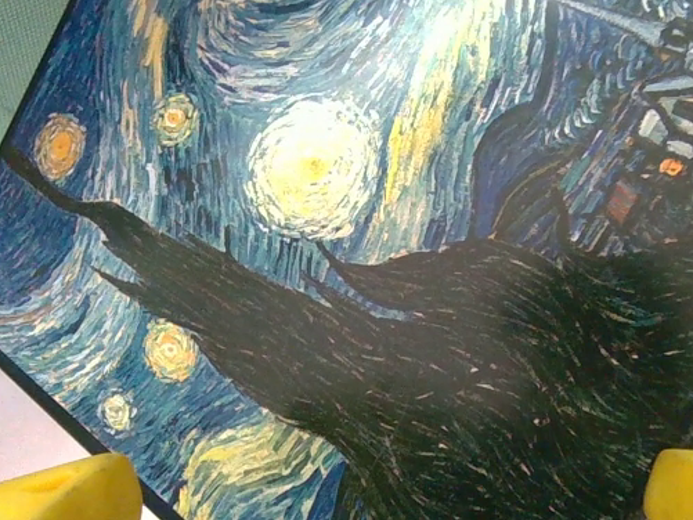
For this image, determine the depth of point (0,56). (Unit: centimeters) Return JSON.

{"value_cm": 21.1}

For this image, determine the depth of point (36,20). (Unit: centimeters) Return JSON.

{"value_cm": 19.9}

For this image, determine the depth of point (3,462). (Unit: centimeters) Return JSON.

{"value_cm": 26.4}

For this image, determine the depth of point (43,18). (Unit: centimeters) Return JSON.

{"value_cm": 20.1}

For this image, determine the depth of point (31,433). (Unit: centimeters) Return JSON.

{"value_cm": 25.9}

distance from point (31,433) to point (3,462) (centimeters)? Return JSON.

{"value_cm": 2.2}

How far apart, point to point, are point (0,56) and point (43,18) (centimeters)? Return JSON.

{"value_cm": 2.5}

